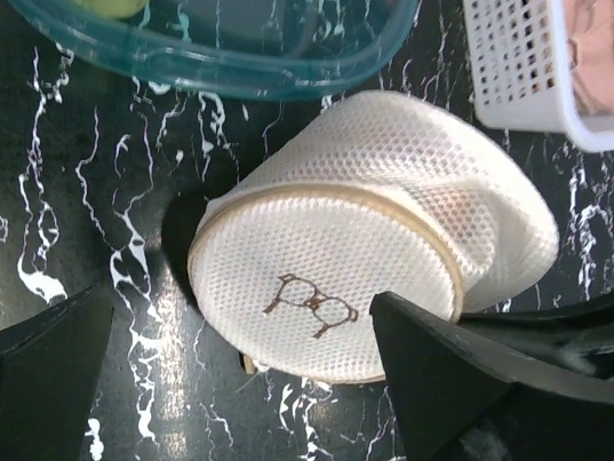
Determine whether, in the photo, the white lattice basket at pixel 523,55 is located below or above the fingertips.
Above.
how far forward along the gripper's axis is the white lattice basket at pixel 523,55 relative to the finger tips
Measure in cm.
About 24.0 centimeters.
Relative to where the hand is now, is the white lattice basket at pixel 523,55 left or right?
Right.
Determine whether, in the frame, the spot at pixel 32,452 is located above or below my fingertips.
Below.
